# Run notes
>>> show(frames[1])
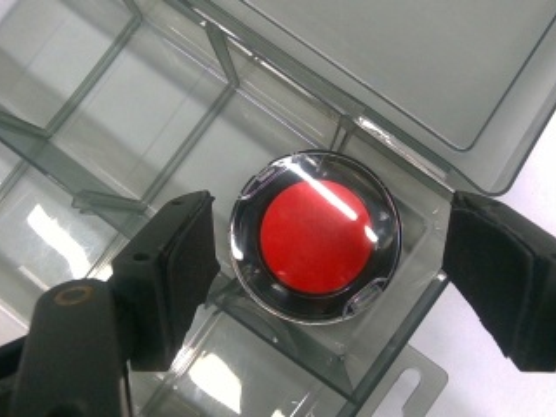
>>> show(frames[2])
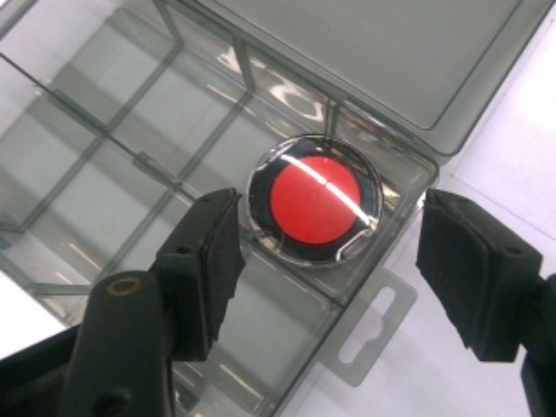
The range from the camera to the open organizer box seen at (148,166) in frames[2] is 19 cm.
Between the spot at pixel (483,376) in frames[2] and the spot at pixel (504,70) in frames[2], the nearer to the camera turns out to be the spot at pixel (483,376) in frames[2].
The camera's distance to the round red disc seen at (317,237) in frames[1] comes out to 13 cm.
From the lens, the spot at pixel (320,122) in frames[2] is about 19 cm away.
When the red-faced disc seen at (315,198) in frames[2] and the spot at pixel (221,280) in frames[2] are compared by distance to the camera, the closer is the spot at pixel (221,280) in frames[2].
